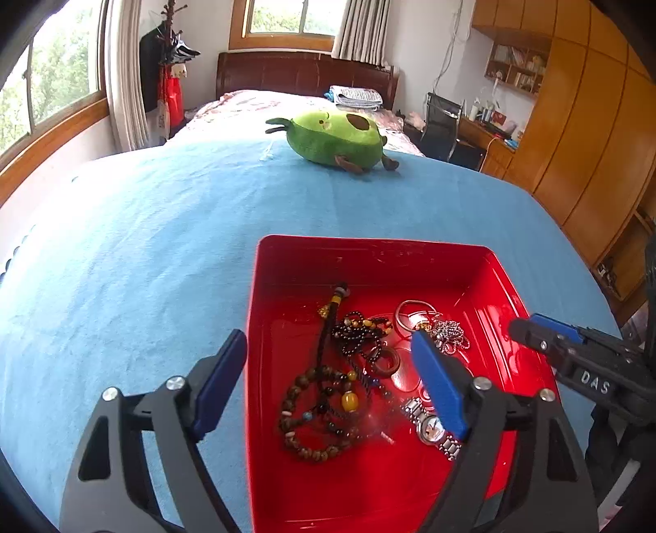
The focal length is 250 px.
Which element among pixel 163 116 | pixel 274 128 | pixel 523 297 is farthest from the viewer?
pixel 163 116

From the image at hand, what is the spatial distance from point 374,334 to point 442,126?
2298mm

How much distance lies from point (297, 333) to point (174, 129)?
2.21 metres

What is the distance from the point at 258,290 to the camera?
191 millimetres

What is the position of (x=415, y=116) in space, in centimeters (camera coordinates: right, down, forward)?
(90.0, -160.7, 218.2)

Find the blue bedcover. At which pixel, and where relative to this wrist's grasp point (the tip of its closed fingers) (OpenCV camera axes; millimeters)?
(144, 247), offset (-237, -64, 129)

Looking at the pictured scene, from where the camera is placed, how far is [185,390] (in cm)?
6.6

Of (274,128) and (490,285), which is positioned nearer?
(490,285)

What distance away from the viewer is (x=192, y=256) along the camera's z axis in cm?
26.1

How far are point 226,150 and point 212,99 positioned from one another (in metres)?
2.24

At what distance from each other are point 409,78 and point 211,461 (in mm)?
3051

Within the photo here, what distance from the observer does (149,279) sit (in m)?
0.23

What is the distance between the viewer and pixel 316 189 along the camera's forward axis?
38.2cm

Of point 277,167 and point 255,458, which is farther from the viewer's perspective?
point 277,167

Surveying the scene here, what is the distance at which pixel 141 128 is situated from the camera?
1228 mm

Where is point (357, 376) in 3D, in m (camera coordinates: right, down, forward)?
(0.023, 0.088, 0.195)

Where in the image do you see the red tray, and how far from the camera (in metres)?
(369,253), 0.234 metres

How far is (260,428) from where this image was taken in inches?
5.85

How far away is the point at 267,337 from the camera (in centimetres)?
21.4
